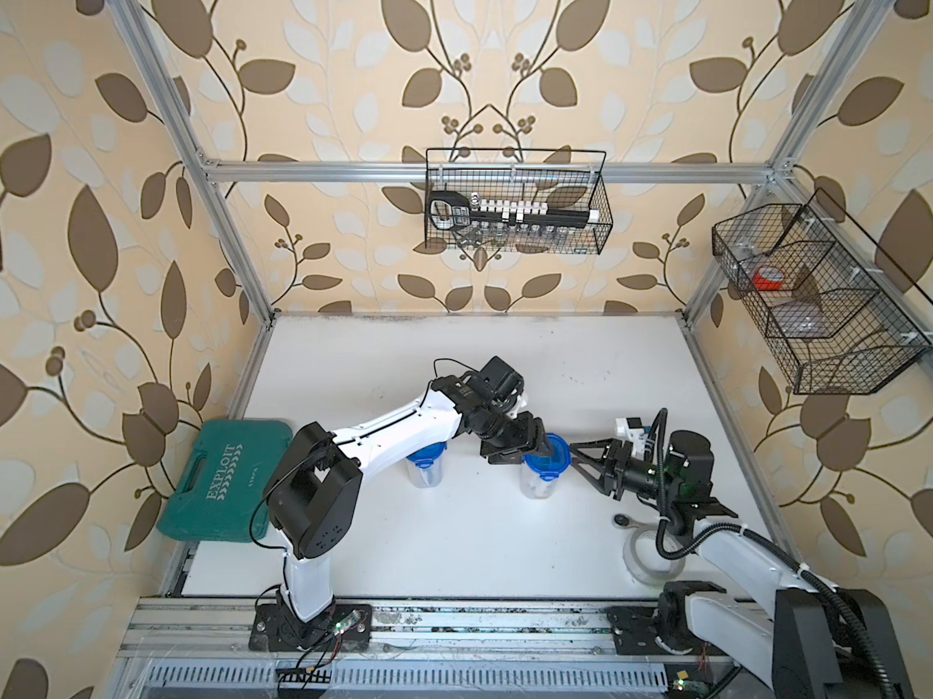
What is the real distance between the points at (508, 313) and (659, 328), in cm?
40.5
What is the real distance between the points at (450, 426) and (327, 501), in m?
0.196
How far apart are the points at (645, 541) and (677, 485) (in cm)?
22.8
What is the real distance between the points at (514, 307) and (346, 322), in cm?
46.6
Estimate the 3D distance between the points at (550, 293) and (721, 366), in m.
0.478
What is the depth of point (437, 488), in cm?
91.6
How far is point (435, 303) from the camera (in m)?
1.236
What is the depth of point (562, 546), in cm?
84.5
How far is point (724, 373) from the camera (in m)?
1.140
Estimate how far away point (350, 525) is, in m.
0.523
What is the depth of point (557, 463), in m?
0.794
